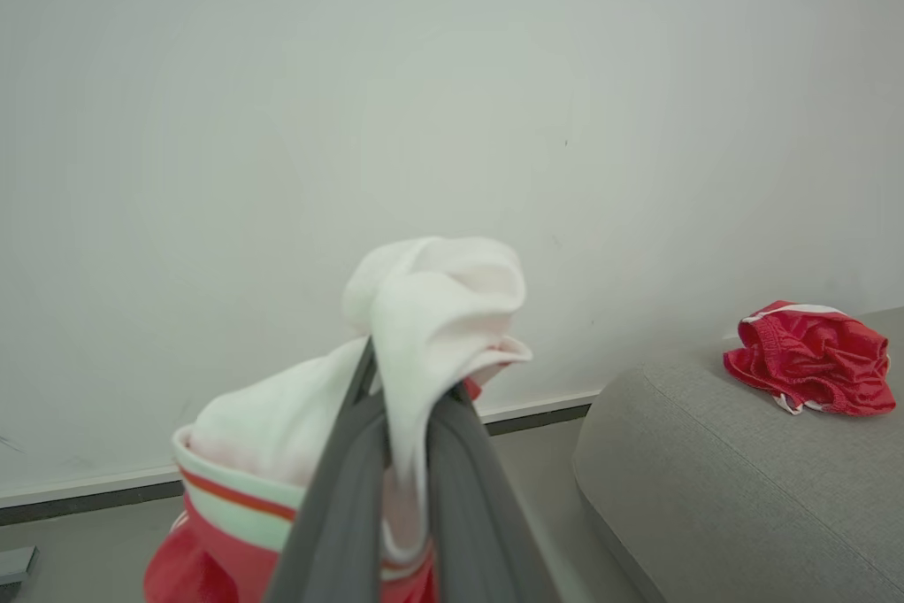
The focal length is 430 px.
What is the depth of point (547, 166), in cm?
69.0
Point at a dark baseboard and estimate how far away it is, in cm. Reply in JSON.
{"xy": [27, 513], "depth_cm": 69.1}
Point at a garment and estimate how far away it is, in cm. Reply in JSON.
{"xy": [814, 360], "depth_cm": 50.0}
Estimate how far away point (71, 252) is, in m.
0.552
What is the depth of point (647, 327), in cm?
93.2
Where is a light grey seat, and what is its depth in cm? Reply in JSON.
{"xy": [762, 504], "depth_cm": 44.2}
